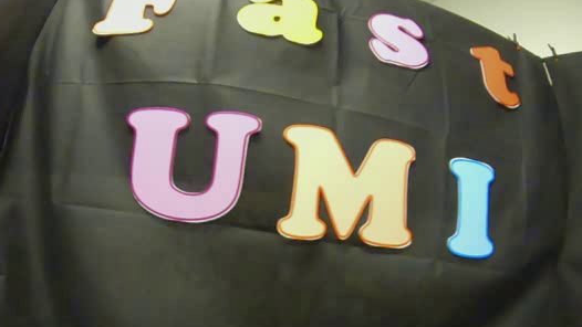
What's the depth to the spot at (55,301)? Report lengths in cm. Around 62.1 centimetres
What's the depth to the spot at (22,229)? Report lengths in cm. Around 63.4 centimetres
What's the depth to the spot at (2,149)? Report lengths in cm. Around 65.8 centimetres
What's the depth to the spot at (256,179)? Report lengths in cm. Around 75.5 centimetres
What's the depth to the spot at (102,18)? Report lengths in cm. Around 85.5 centimetres
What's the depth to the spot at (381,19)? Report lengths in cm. Around 98.1 centimetres
